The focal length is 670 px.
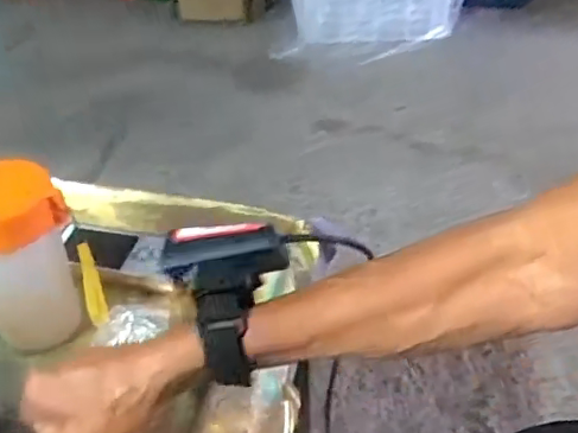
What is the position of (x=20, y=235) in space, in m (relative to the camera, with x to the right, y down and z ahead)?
(-0.173, 0.012, 0.425)

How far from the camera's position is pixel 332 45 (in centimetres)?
212.9

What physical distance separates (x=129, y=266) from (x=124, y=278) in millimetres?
22

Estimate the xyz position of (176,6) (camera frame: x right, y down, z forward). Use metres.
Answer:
(-0.398, -0.740, 2.349)

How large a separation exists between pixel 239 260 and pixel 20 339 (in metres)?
0.219

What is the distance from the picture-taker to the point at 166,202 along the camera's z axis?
62.4 centimetres

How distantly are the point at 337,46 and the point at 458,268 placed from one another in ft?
6.170

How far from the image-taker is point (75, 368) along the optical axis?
37.9 cm

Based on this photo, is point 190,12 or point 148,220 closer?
point 148,220

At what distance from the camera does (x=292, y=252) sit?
59.9cm

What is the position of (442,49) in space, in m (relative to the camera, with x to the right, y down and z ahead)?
(0.518, -0.566, 2.266)

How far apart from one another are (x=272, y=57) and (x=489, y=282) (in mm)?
1814

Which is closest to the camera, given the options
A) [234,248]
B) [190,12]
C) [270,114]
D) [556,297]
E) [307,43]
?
[556,297]

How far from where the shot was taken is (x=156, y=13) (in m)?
2.383

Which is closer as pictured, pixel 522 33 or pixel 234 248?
pixel 234 248

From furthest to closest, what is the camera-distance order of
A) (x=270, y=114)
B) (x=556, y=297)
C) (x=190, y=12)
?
(x=190, y=12)
(x=270, y=114)
(x=556, y=297)

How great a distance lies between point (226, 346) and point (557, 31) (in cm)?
237.3

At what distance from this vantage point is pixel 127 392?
35.6 centimetres

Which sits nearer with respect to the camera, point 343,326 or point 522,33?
point 343,326

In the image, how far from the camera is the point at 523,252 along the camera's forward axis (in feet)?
1.074

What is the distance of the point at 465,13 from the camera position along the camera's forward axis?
2.292 meters

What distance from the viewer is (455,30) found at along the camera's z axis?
2275 mm

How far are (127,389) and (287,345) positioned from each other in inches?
3.51
